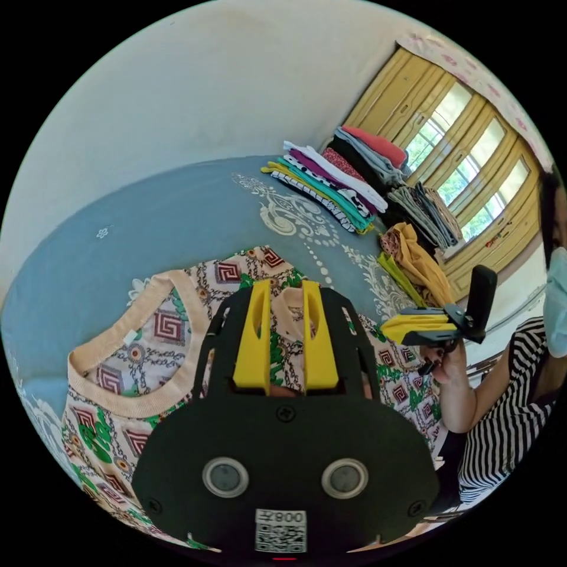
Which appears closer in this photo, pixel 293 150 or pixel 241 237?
pixel 241 237

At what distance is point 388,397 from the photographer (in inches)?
8.41

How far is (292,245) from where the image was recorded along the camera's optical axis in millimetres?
299

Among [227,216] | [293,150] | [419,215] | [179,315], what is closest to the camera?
[179,315]

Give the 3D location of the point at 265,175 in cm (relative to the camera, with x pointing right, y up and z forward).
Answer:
(-5.9, 33.1, 42.1)

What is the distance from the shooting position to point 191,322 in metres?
0.166

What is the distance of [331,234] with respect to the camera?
379 mm

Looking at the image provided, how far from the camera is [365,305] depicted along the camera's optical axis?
301 millimetres

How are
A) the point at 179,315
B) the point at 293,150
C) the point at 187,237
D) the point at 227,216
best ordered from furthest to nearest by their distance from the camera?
the point at 293,150 → the point at 227,216 → the point at 187,237 → the point at 179,315

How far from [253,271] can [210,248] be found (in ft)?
0.241

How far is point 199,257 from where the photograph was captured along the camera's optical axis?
0.695 ft

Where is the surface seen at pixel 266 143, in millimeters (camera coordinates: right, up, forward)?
(-69, 536, 472)

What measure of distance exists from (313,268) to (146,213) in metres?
0.313

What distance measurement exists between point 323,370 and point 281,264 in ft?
0.684

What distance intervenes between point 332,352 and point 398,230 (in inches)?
21.88

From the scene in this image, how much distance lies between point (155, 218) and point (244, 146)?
0.414 m

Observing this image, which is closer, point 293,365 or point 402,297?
point 293,365

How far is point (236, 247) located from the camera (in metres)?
0.245

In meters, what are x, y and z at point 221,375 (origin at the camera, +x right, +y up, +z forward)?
(-0.027, -0.037, 0.063)

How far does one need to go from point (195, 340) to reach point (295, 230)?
10.65 inches

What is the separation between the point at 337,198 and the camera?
38.5 centimetres

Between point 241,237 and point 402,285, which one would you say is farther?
point 402,285

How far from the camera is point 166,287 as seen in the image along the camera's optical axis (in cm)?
16.9
